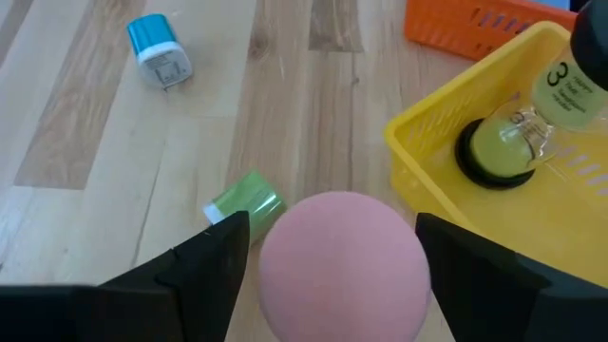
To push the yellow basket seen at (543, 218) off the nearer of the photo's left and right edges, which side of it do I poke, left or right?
Left
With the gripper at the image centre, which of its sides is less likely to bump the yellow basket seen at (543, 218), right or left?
Left
